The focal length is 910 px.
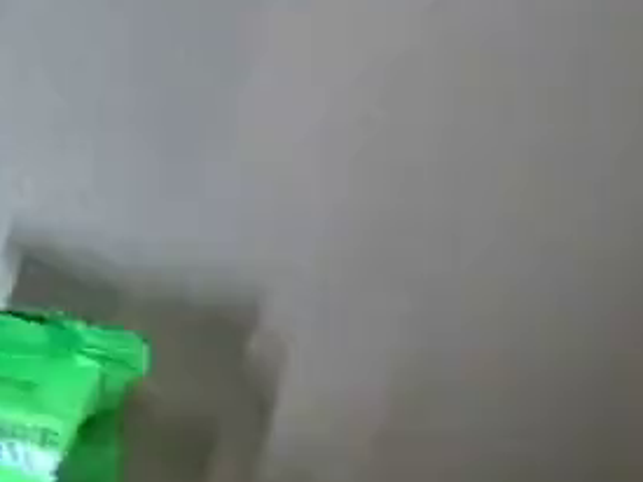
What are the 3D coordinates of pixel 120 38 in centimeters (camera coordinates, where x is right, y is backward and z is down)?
(-4.0, -17.9, -4.0)

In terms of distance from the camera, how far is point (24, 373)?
0.151 meters

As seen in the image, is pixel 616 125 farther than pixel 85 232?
No

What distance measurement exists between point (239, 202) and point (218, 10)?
0.037 meters

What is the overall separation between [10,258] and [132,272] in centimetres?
2.8

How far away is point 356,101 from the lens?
17.0 centimetres

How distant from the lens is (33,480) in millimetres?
147

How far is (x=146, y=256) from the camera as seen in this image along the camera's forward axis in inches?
7.04

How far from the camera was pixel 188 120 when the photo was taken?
0.176 m

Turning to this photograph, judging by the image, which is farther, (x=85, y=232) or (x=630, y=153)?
(x=85, y=232)

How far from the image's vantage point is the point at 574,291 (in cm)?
16.3

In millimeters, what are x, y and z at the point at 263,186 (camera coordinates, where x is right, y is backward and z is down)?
(-12, -174, -10)

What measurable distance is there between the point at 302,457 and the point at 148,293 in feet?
0.145

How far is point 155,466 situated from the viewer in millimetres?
180

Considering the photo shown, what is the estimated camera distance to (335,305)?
0.172m

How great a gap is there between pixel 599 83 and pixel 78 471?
11.3cm

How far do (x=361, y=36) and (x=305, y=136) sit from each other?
2.1 cm

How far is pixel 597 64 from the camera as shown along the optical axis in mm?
162

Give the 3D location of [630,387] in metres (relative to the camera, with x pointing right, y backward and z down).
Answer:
(0.052, -0.162, 0.025)

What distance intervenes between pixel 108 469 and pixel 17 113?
0.076m
